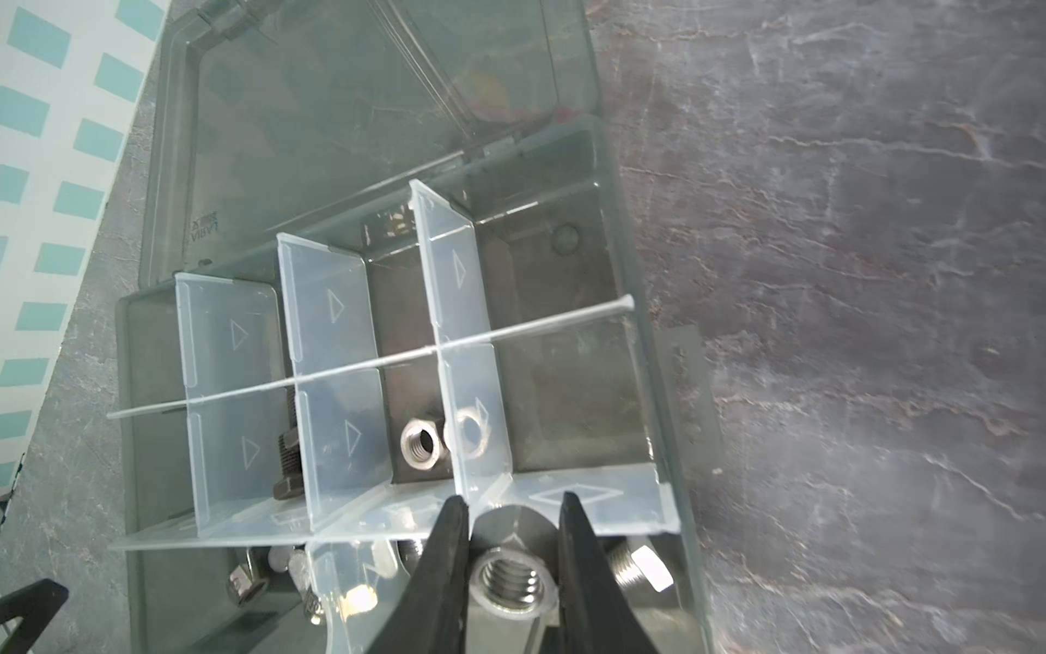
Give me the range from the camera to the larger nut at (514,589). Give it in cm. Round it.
9 centimeters
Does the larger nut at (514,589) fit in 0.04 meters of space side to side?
Yes
